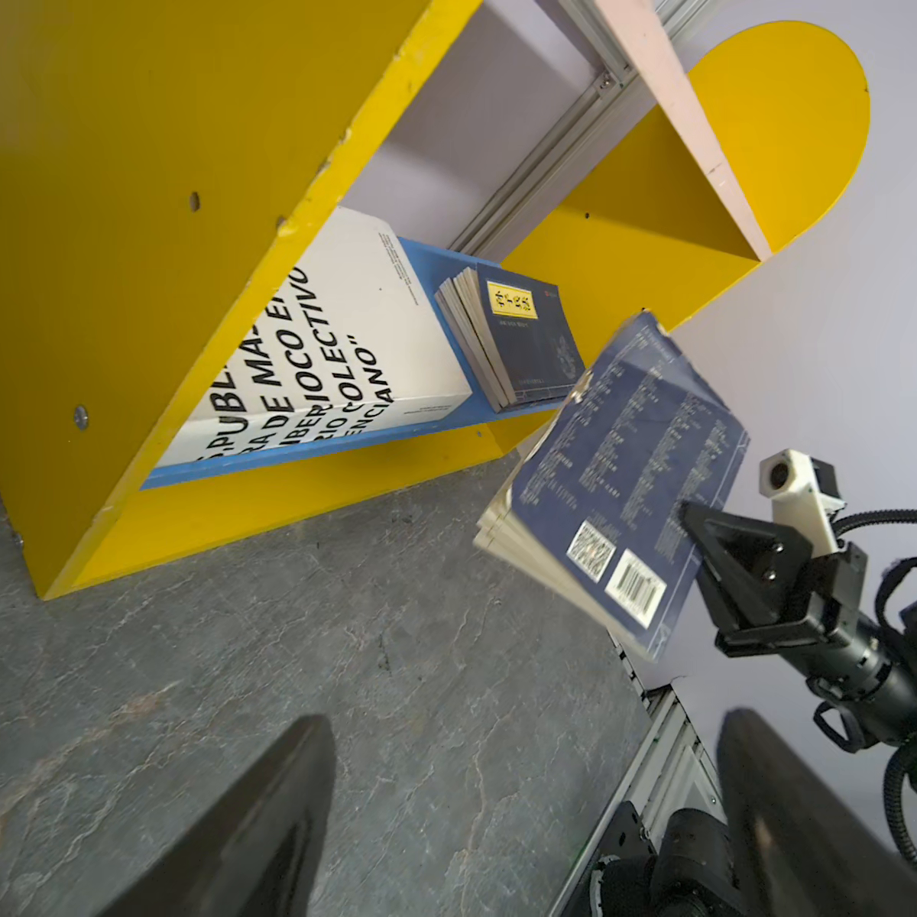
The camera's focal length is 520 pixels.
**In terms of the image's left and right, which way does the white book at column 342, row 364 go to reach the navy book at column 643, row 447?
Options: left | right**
right

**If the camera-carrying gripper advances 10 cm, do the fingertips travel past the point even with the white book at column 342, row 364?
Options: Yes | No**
No

